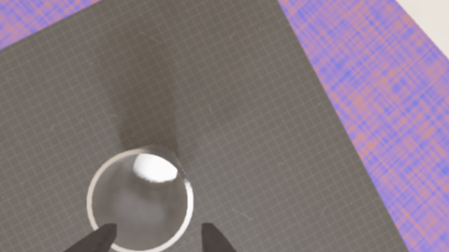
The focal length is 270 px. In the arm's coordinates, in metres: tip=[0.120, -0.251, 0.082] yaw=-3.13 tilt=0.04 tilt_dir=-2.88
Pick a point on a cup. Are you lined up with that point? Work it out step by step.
Cup: pixel (141, 199)
Where the gripper would land: (170, 171)
Offset right in the image ≈ -0.026 m
Offset up in the image ≈ -0.020 m
Image right, in the arm's axes = (cos(yaw), sin(yaw)) = (cos(-3.13), sin(-3.13)) = (-1.000, -0.012)
Image up, in the arm's axes = (-sin(yaw), cos(yaw)) = (0.012, -1.000)
Move = offset right × image right + offset up × image up = -0.026 × (-1.000, -0.012) + (-0.020) × (0.012, -1.000) = (0.026, 0.020) m
Goal = tip + move = (0.120, -0.251) + (0.026, 0.020) = (0.146, -0.231) m
Length of the move = √(0.026² + 0.020²) = 0.033 m
Lined up (within 0.02 m)? 0.033 ≥ 0.02, so no
